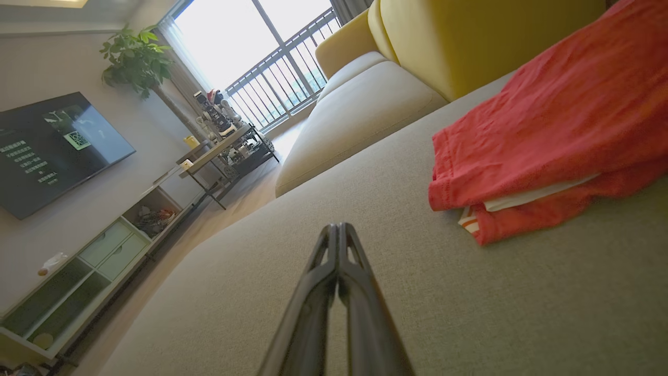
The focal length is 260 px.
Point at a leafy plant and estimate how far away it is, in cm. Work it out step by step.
Pixel: (133, 58)
Edges: (135, 33), (136, 92)
Apparent size = √((136 - 135)² + (92 - 33)²) = 59 px
Actual size ≈ 63.7 cm
Depth = focal length × actual size / apparent size = 260 × 63.7 / 59 = 280.7 cm
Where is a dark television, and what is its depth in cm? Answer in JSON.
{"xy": [52, 152], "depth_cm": 205.2}
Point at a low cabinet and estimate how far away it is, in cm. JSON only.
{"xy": [89, 261], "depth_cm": 177.3}
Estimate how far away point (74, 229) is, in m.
2.04
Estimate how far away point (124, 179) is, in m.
2.55
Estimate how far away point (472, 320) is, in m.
0.17
